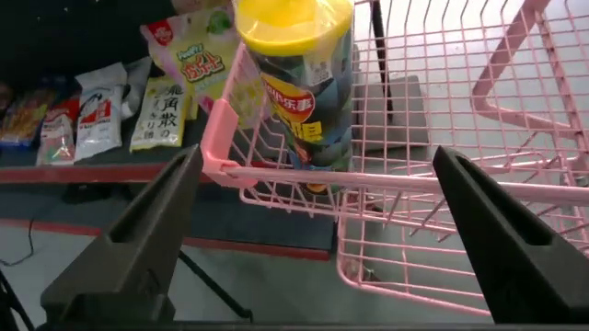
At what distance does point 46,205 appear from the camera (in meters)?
1.276

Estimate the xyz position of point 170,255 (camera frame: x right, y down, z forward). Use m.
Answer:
(-0.036, 0.026, 0.087)

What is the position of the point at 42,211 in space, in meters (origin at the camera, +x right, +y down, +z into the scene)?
(-1.057, 0.196, 1.268)

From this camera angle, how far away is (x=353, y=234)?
852mm

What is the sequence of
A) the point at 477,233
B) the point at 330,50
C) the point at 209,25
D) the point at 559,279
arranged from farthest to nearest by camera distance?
the point at 209,25 > the point at 330,50 > the point at 477,233 > the point at 559,279

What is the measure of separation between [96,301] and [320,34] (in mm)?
141

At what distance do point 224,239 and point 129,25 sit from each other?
612 millimetres

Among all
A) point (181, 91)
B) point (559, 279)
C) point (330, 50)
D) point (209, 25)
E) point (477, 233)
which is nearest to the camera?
point (559, 279)

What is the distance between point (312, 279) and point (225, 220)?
31.7cm

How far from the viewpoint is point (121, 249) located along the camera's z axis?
71 millimetres

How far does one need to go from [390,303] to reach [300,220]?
1.047ft

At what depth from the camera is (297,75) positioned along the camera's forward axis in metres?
0.171

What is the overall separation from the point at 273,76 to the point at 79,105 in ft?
2.385

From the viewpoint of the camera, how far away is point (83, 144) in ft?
2.197

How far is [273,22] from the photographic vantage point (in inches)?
6.19

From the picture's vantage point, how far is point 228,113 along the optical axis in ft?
0.936

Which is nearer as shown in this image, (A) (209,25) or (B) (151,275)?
(B) (151,275)

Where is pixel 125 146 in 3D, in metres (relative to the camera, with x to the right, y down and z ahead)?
(-0.355, -0.040, 0.637)

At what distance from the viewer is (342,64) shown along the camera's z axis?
179 mm

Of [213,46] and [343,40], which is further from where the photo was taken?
[213,46]

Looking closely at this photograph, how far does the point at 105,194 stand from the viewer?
1174mm

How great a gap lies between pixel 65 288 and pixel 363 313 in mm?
851

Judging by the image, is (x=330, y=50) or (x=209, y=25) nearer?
(x=330, y=50)
